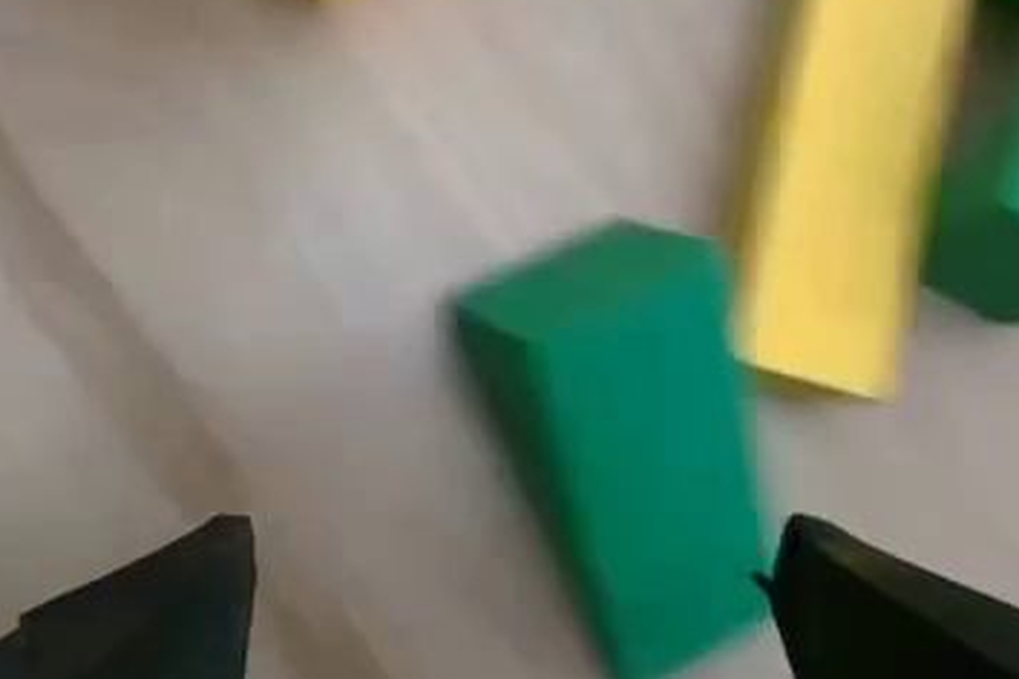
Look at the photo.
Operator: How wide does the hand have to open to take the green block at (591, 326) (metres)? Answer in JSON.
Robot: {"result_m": 0.031}
